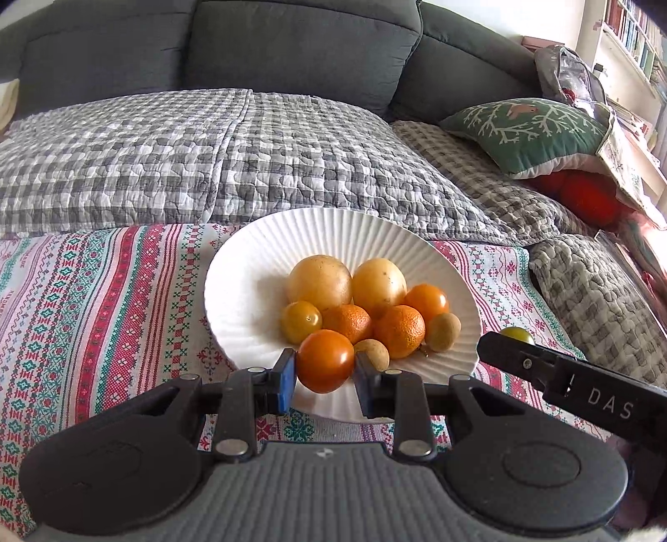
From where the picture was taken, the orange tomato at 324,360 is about 14.2 cm away.
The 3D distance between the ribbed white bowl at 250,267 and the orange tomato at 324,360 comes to 12.7 cm.
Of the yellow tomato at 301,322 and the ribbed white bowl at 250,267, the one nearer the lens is the yellow tomato.
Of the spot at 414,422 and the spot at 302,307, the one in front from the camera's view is the spot at 414,422.
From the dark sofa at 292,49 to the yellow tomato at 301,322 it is 71.7 cm.
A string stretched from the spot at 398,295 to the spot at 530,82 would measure 100.5 cm.
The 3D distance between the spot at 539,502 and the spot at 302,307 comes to 17.7 cm.
